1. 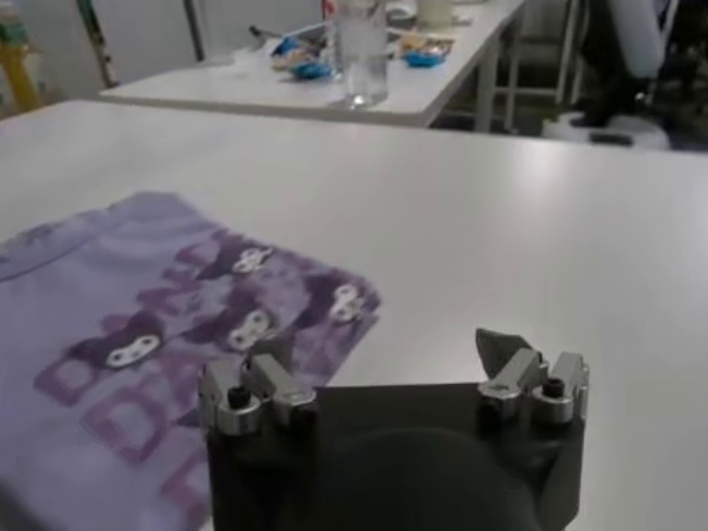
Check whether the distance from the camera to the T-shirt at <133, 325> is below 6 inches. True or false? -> False
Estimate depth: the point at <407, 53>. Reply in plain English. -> Close to 40.1 inches.
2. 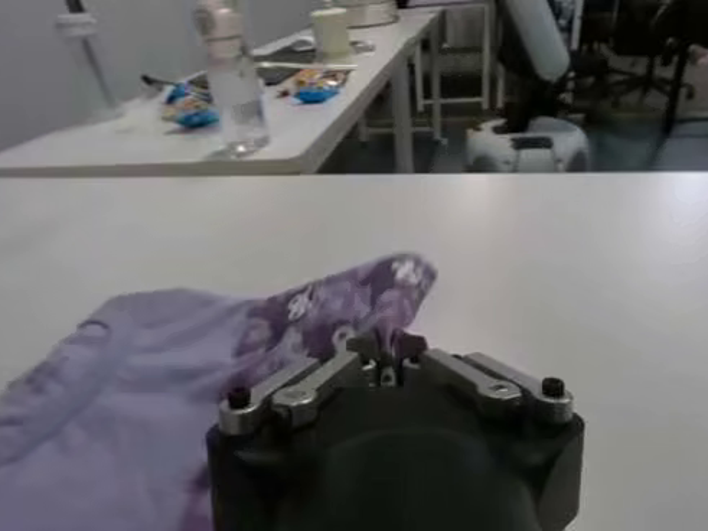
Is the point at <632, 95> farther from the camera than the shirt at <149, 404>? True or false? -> True
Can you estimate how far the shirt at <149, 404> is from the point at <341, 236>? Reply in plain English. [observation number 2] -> Approximately 9.2 inches.
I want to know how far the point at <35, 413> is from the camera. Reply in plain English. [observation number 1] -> Depth: 10.5 inches.
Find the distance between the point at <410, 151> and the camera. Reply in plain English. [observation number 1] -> It's about 22.2 inches away.
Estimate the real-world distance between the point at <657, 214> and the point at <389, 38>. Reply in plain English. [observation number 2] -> I get 58.6 inches.
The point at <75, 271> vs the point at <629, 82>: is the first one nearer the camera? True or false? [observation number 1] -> True
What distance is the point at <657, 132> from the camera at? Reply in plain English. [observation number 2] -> I'd estimate 109.3 inches.
